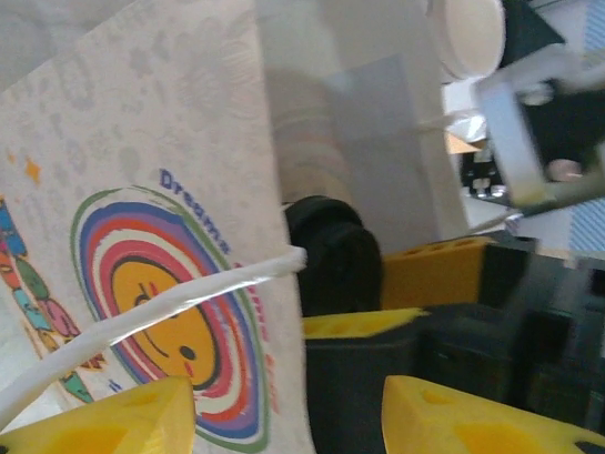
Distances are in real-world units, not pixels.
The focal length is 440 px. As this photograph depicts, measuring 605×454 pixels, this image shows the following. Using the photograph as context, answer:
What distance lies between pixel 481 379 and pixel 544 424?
26 millimetres

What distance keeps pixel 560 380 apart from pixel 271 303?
0.067 metres

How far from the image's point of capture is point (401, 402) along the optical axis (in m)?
0.080

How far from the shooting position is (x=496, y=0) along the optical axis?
381 millimetres

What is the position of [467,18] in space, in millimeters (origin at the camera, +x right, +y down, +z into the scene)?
(132, -166, 353)

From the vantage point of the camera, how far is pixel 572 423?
8.8cm

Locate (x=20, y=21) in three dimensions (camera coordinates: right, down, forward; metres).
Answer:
(-0.203, -0.148, 0.304)

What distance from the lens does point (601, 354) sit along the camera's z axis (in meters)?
0.101

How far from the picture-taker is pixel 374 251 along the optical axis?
0.189 metres

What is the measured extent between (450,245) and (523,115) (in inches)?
3.59

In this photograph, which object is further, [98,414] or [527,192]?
[527,192]

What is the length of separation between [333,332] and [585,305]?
0.069 metres

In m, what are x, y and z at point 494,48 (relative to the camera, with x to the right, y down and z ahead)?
(0.164, -0.153, 0.380)

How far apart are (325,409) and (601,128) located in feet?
0.315

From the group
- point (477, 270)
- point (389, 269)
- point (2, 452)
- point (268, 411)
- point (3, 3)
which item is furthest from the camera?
point (3, 3)

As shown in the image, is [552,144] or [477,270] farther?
[477,270]

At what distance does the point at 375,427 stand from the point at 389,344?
0.90 inches

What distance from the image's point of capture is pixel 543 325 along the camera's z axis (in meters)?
0.109

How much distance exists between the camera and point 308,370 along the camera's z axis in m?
0.118

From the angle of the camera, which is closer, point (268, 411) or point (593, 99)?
point (593, 99)

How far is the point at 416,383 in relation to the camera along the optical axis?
0.084 m

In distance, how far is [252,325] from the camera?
0.396 ft

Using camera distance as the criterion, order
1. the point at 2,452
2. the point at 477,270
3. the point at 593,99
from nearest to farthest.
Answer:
the point at 2,452, the point at 593,99, the point at 477,270
